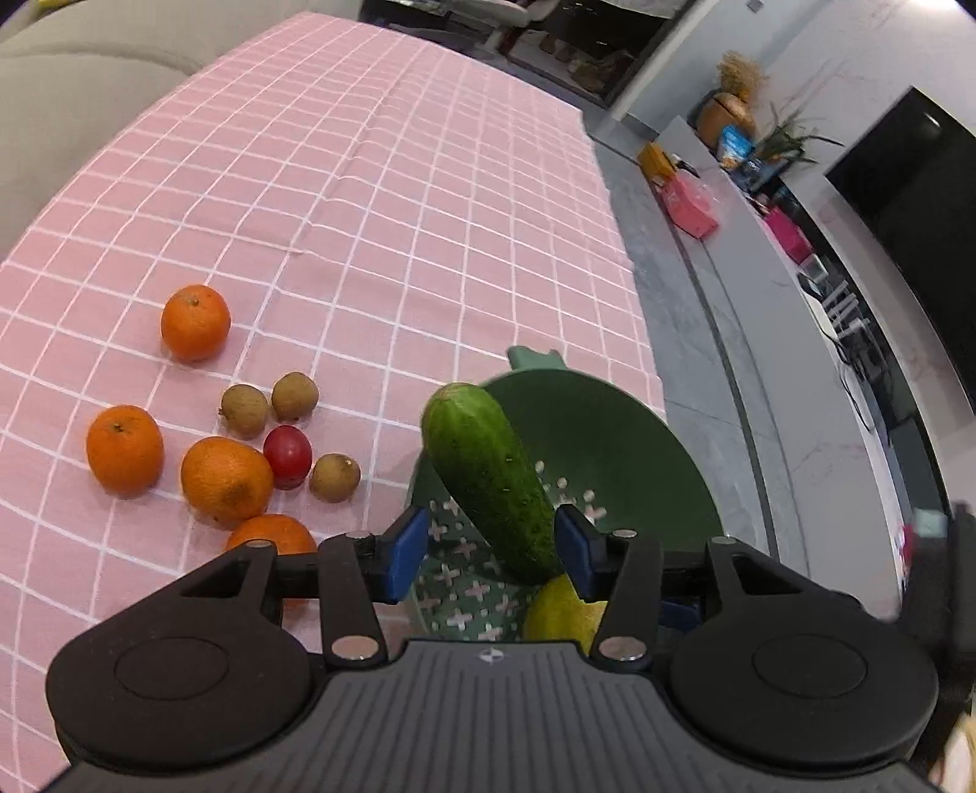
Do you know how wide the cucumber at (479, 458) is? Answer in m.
0.034 m

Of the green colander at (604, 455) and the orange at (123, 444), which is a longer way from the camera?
the green colander

